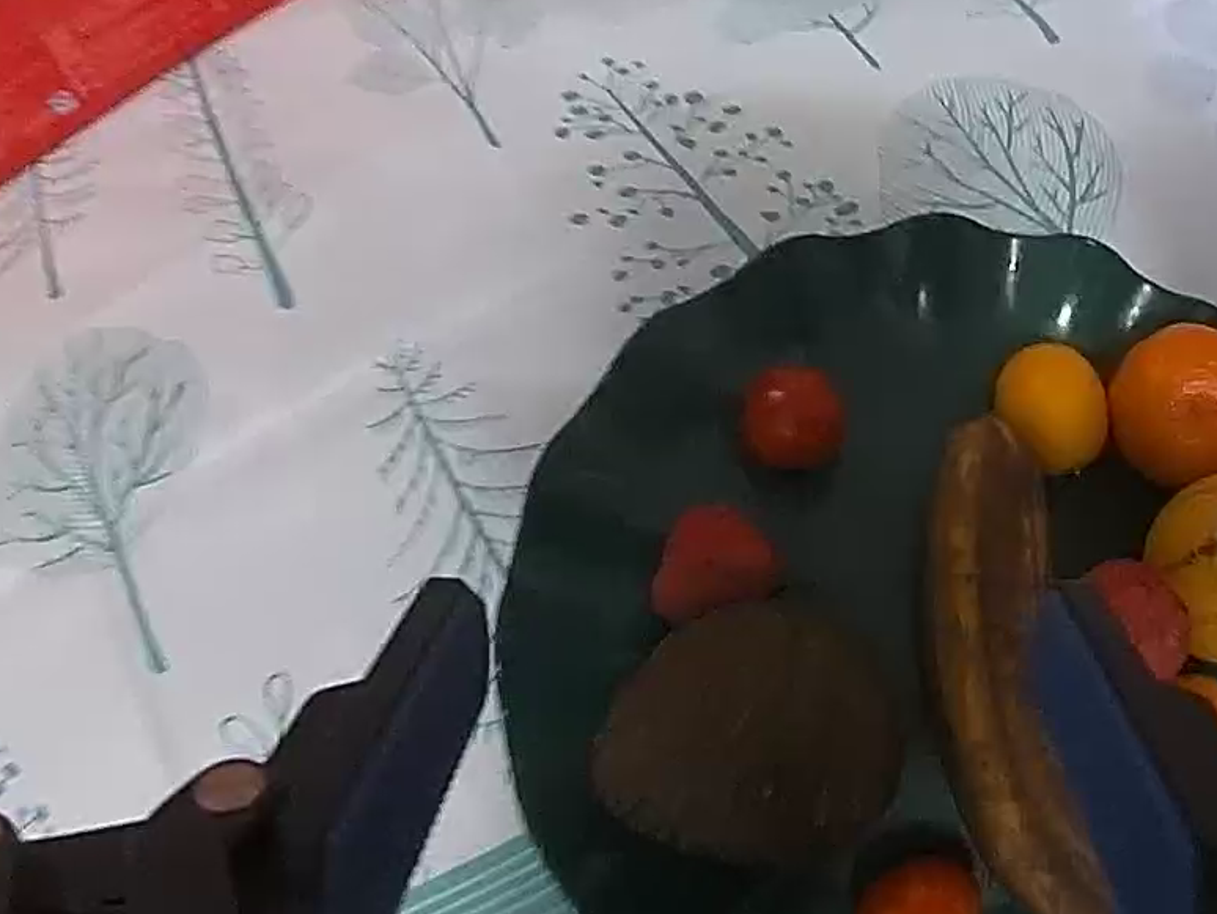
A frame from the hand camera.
(1) In a mirrored copy of this image, which would be further right, the yellow fruit at x=1054, y=401 or the small red fruit at x=793, y=409?
Solution: the small red fruit
(2) Which image half, right or left, should the arm drop a lid in so it is on the other side from the yellow fruit at x=1054, y=401?
Solution: left
(3) To increase the gap between the small red fruit at x=793, y=409 and the orange at x=1194, y=409 by moving only the small red fruit at x=793, y=409, do I sweep it right or left in the image?
Solution: left
